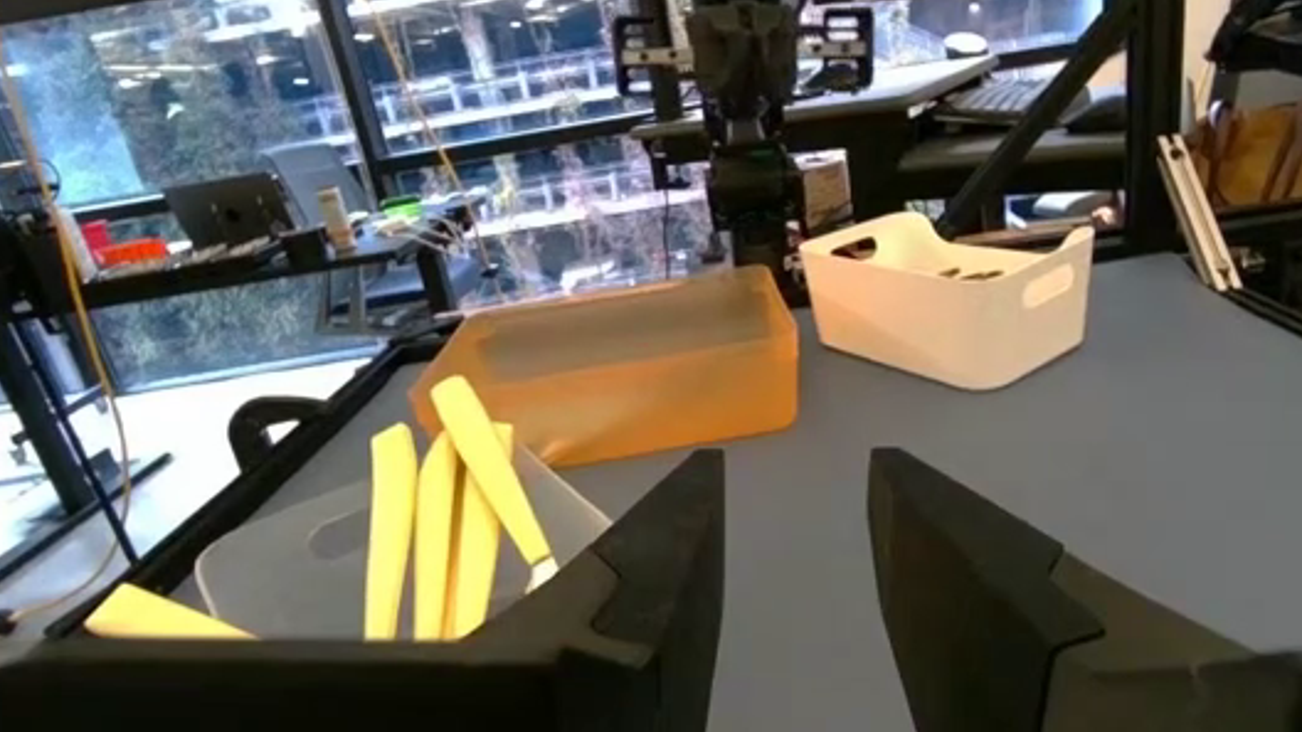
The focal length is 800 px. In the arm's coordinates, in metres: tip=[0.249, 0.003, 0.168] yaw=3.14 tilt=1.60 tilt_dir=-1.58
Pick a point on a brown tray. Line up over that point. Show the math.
Brown tray: at (639, 370)
Where the gripper would land: below the image
Gap right in the image ~ -0.077 m
Gap up in the image ~ 0.376 m
Image right, in the arm's axes = (cos(yaw), sin(yaw)) = (cos(3.14), sin(3.14)) = (-1.000, 0.002)
Image up, in the arm's axes = (-sin(yaw), cos(yaw)) = (-0.002, -1.000)
Move = gap right * image right + gap up * image up = -0.077 * (-1.000, 0.002) + 0.376 * (-0.002, -1.000) = (0.076, -0.376) m
Goal = tip + move = (0.249, 0.003) + (0.076, -0.376) = (0.325, -0.373) m
Distance to move = sqrt(0.076**2 + (-0.376)**2) = 0.384 m
Lined up before the move (within 0.02 m)? 0.384 >= 0.02, so no
